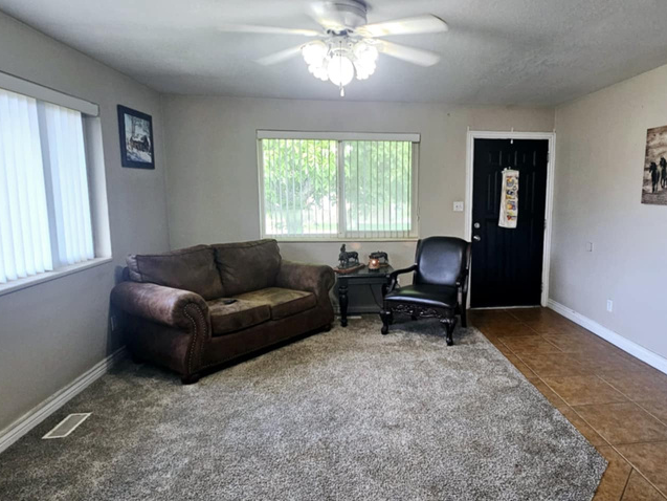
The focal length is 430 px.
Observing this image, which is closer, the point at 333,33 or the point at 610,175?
the point at 333,33

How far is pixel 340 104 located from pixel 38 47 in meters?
2.50

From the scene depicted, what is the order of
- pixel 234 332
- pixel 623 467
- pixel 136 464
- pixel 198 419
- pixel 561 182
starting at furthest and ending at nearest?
1. pixel 561 182
2. pixel 234 332
3. pixel 198 419
4. pixel 136 464
5. pixel 623 467

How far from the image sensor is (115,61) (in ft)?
11.2

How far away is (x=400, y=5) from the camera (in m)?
2.11

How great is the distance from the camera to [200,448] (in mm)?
2358

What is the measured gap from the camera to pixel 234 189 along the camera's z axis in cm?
467

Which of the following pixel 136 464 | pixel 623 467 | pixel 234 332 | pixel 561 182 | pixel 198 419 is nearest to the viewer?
pixel 623 467

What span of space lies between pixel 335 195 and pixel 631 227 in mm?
2866

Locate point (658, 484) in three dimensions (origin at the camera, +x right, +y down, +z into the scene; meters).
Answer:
(1.49, 1.07, 1.76)

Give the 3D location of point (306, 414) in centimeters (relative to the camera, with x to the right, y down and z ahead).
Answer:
(-14, 99, 263)

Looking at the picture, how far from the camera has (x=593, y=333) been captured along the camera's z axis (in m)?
3.78

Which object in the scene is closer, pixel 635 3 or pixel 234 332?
pixel 635 3

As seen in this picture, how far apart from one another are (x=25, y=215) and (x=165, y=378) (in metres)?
1.36

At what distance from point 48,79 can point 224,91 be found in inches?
62.9

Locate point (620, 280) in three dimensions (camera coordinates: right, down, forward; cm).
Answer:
(253, 26, 342)

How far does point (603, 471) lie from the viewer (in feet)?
6.15

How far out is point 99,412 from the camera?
9.30 ft

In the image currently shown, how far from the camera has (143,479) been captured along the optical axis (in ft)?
6.99

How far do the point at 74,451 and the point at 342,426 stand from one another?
1.37 m

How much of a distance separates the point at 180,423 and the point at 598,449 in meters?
2.31

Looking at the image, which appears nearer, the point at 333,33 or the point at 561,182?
the point at 333,33

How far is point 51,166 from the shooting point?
3.10m
